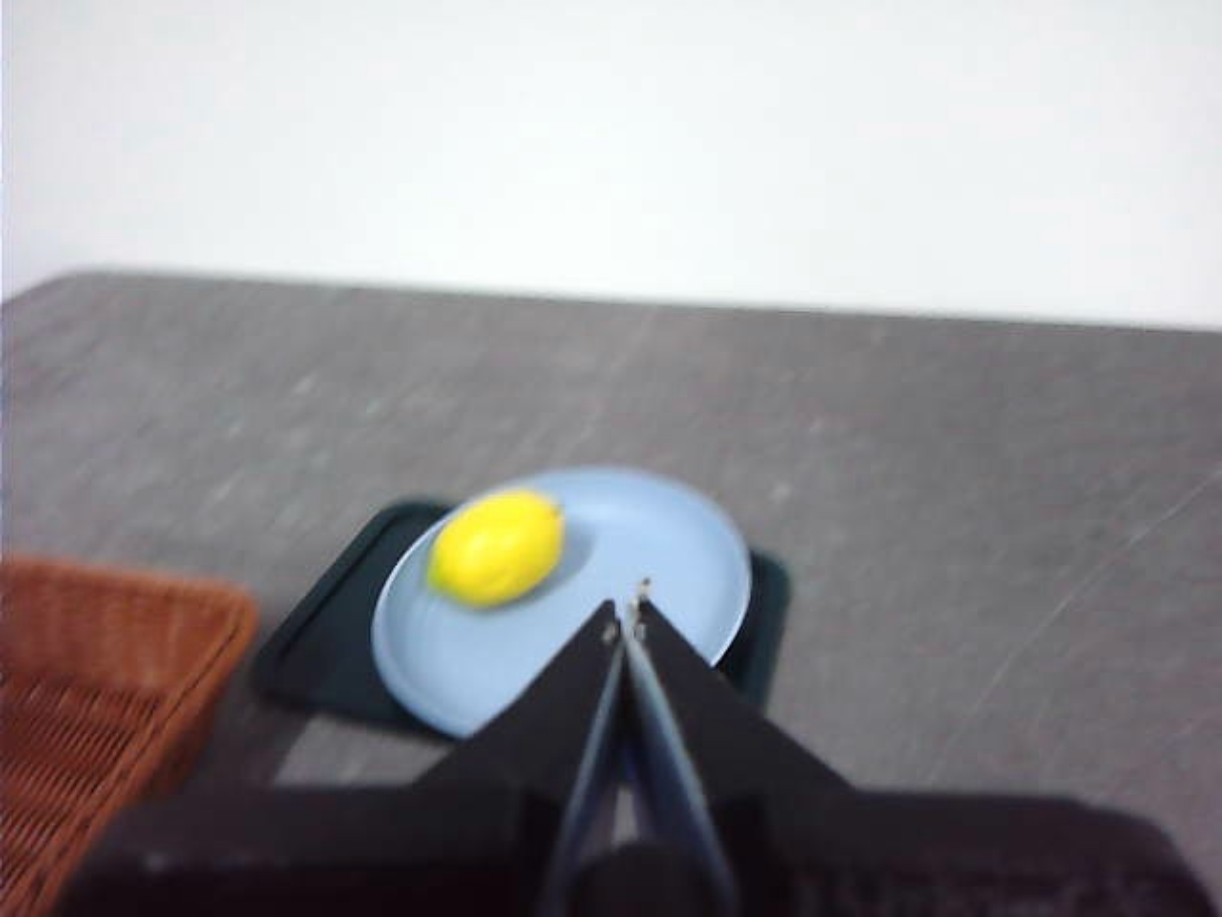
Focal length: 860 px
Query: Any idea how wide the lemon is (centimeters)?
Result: 5.5
